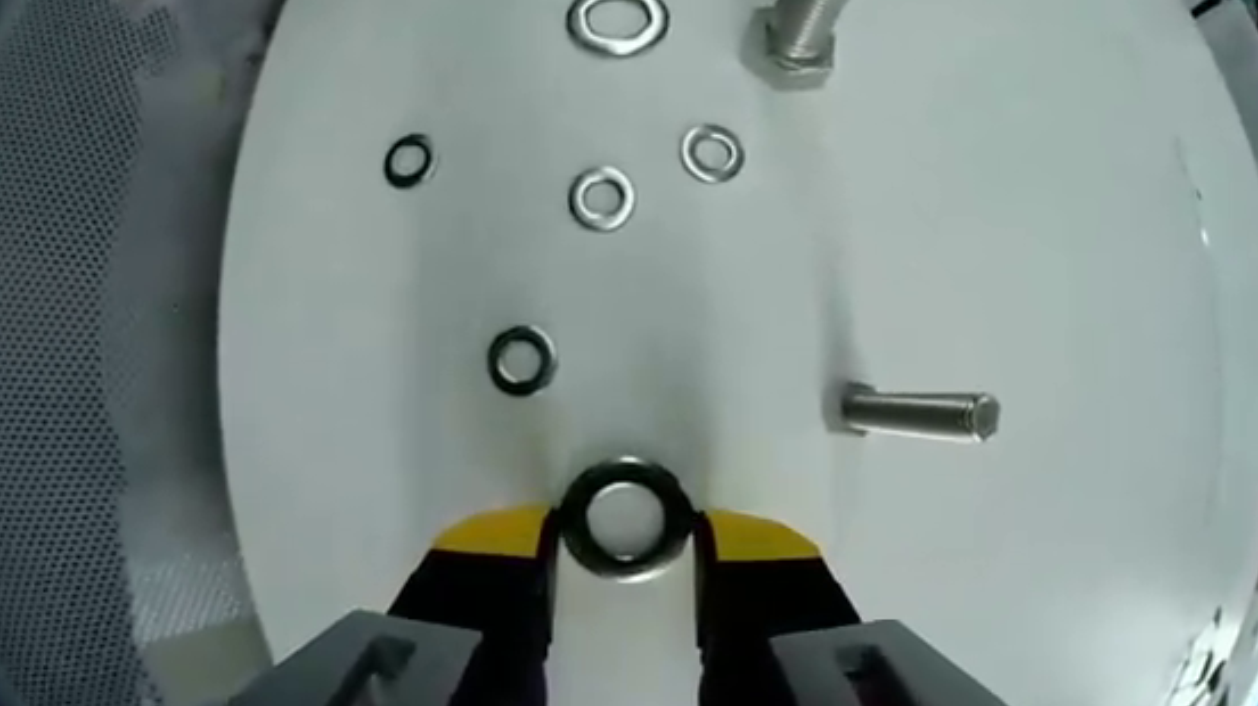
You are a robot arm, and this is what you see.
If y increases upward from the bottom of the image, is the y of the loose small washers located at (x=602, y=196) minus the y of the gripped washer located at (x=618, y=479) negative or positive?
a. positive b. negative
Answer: a
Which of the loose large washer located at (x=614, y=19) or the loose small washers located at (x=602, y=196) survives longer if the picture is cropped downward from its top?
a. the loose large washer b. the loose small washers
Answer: b
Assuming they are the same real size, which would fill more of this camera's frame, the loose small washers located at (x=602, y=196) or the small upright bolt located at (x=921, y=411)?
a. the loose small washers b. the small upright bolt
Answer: b
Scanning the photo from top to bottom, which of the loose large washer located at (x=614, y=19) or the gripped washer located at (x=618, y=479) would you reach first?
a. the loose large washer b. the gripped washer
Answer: a
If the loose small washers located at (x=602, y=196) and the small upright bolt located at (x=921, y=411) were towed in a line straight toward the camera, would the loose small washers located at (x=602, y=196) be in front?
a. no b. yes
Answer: a
